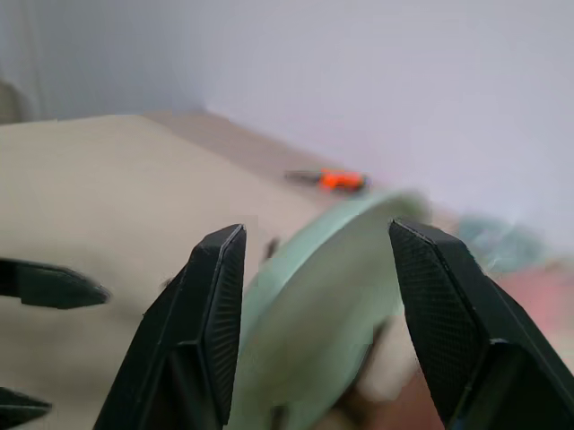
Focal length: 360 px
**How much distance separates the camera from the surface at (353, 216)?
Options: 36.1 cm | 12.1 cm | 20.9 cm**
12.1 cm

**Give me the range from the camera to the surface at (378, 200).
Options: 6.0 cm | 12.8 cm | 57.5 cm | 27.1 cm**
12.8 cm

**Estimate the extra distance from the camera to the surface at (358, 167) compared with the surface at (458, 245).
Options: 14.1 cm | 124.4 cm | 29.2 cm | 60.3 cm**
60.3 cm

**Distance of the surface at (458, 245) relative to the surface at (358, 167)?
Options: 37.9 cm | 62.0 cm**
62.0 cm

**Out of the surface at (478, 373) and the surface at (195, 97), which is closer in?
Options: the surface at (478, 373) | the surface at (195, 97)**
the surface at (478, 373)

